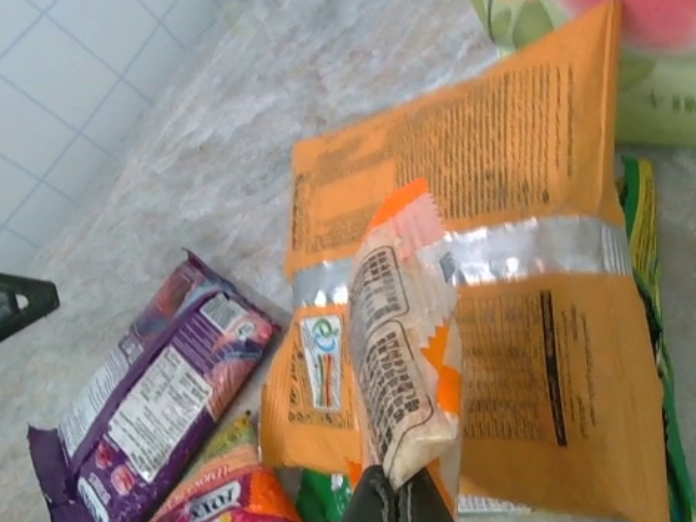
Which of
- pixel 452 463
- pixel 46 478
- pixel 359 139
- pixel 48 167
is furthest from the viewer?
pixel 48 167

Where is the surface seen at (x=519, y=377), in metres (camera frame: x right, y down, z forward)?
(0.052, 0.035, 0.170)

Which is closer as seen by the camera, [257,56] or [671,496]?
[671,496]

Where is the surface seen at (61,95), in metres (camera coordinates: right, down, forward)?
(-0.327, -0.189, 0.687)

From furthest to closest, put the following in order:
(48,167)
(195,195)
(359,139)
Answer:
(48,167), (195,195), (359,139)

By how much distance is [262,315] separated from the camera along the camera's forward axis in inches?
12.70

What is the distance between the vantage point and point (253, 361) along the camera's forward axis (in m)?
0.312

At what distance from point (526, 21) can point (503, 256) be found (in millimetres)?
101

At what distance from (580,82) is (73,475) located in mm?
327

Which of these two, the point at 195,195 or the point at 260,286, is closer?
the point at 260,286

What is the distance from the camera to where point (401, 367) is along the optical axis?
0.318 ft

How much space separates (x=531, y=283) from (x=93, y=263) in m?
0.462

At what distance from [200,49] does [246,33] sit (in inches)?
3.34

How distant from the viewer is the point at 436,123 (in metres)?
0.207

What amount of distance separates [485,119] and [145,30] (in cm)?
66.1

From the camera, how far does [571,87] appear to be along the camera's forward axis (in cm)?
17.3

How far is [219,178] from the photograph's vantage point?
18.73 inches

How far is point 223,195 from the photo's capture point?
0.455m

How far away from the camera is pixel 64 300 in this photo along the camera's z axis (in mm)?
530

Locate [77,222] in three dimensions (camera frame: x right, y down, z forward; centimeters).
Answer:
(-27.8, -3.9, 61.4)

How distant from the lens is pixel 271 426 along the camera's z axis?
0.266 meters

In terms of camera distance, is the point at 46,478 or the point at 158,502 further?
the point at 46,478

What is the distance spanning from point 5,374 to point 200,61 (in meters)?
0.372
